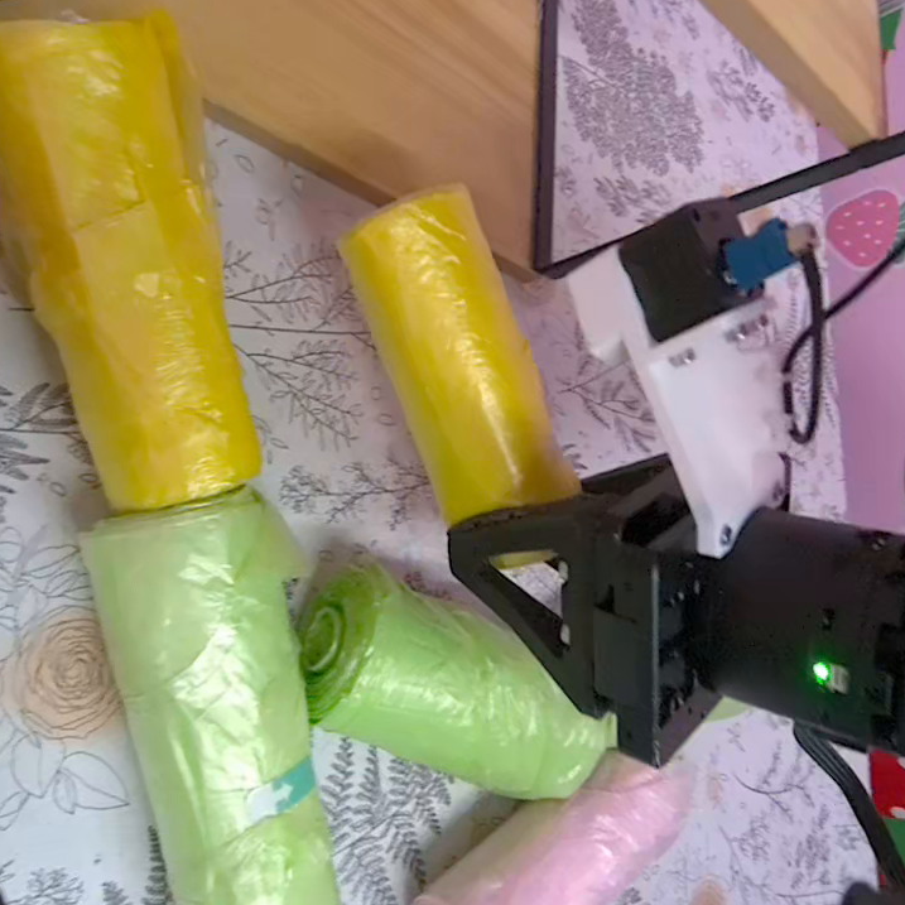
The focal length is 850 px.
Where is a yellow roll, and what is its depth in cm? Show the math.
Location: (451, 343)
Opposite edges: (395, 384), (521, 334)
Span in pixels = √((521 − 395)² + (384 − 334)²) = 136 px
True span ≈ 4.8 cm
Depth = focal length × true span / span in pixels = 850 × 4.8 / 136 = 30.0 cm
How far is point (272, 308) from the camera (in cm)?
32.7
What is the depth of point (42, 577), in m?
0.261
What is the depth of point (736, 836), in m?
0.493
